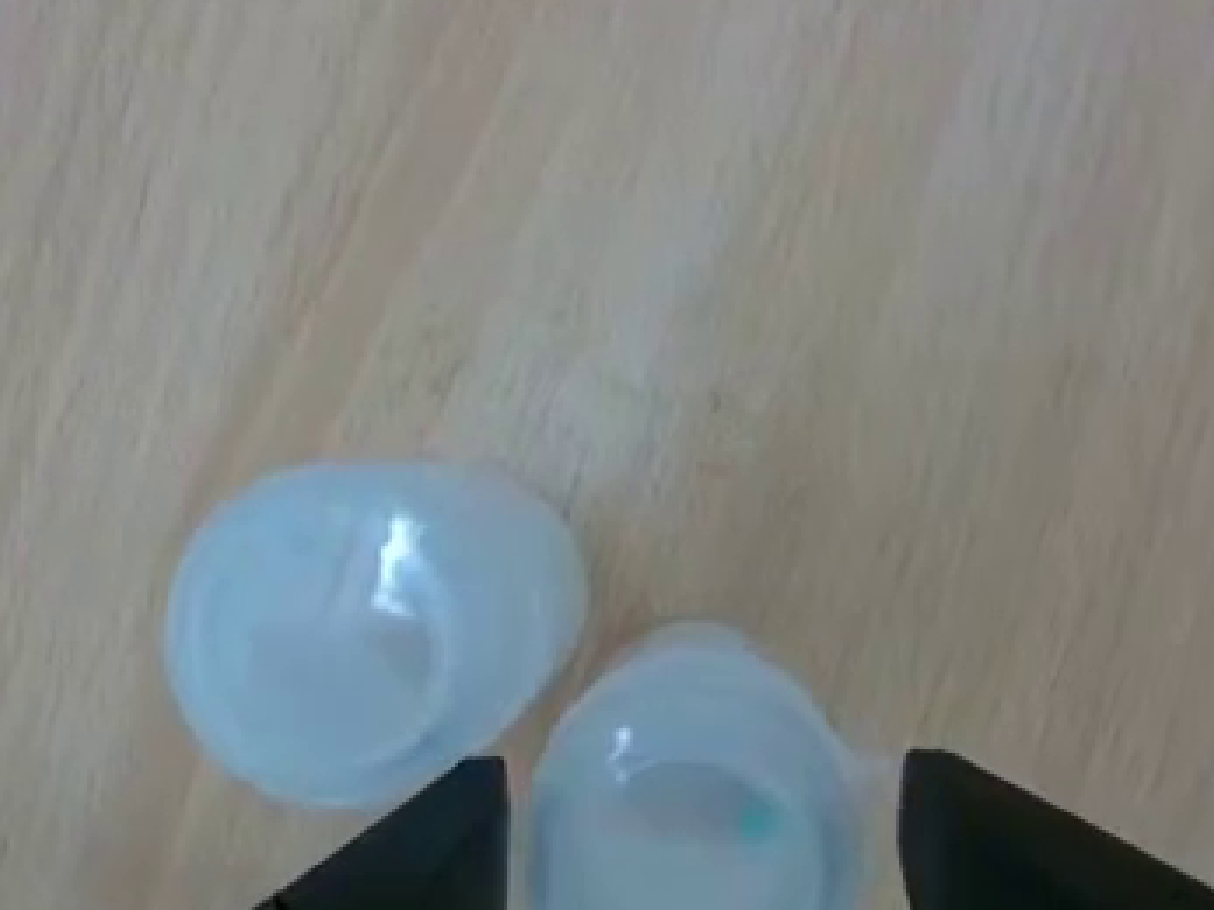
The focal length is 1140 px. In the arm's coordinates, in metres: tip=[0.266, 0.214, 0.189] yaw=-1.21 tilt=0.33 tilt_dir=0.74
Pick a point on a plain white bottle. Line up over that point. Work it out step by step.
Plain white bottle: at (694, 880)
Going straight down, the gripper lands at: (702, 809)
Gap right in the image ≈ 0.000 m
Gap up in the image ≈ -0.004 m
Image right, in the arm's axes = (cos(yaw), sin(yaw)) = (cos(-1.21), sin(-1.21)) = (0.353, -0.936)
Image up, in the arm's axes = (-sin(yaw), cos(yaw)) = (0.936, 0.353)
Move = gap right × image right + gap up × image up = 0.000 × (0.353, -0.936) + (-0.004) × (0.936, 0.353) = (-0.004, -0.001) m
Goal = tip + move = (0.266, 0.214) + (-0.004, -0.001) = (0.262, 0.213) m
Distance to move = √((-0.004)² + (-0.001)²) = 0.004 m
Lined up before moving (within 0.02 m)? 0.004 < 0.02, so yes
